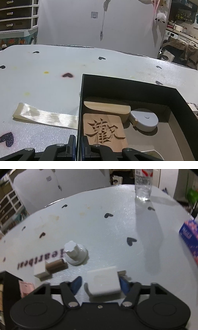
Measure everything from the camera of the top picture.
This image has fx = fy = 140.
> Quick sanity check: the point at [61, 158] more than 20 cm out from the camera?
no
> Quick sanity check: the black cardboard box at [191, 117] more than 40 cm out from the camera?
no
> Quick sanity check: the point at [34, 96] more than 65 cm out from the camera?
no
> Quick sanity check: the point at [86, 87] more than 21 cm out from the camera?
yes
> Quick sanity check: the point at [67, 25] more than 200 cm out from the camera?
no
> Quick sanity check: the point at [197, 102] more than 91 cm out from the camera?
no
